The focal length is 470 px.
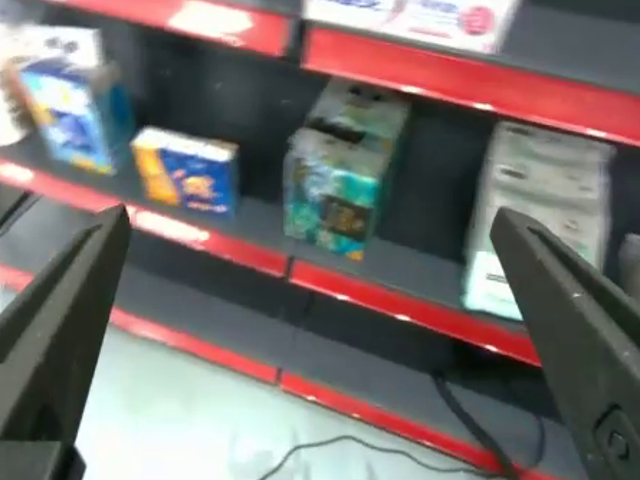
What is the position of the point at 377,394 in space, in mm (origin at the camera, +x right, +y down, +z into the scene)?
(124, 344, 1052)

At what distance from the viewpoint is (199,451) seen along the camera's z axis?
107.7 cm

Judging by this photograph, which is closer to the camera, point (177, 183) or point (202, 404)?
point (177, 183)

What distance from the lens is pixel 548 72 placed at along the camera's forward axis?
1.453ft

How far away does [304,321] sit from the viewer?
1.136 meters

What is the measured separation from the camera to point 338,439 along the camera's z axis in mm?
1115

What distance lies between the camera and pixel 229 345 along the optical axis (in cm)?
108.6

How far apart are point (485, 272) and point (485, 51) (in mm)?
379

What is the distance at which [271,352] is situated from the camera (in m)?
1.084

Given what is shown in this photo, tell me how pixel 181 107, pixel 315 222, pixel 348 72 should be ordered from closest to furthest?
pixel 348 72 < pixel 315 222 < pixel 181 107

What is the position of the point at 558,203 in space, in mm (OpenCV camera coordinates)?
(376, -57, 780)

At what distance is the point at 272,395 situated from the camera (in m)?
1.157

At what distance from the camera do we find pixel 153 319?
3.650 ft

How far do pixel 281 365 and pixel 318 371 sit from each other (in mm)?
86

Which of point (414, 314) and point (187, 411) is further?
point (187, 411)

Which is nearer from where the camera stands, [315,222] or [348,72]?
[348,72]

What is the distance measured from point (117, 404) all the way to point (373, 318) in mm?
668

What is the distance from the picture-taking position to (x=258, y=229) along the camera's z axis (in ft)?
2.717

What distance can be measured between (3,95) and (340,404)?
0.944 m

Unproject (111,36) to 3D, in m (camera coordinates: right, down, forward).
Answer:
(-0.417, -0.406, 0.904)

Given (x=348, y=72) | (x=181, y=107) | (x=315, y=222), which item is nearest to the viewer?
(x=348, y=72)

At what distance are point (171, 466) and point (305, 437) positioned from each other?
1.044ft

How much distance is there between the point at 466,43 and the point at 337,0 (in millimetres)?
132
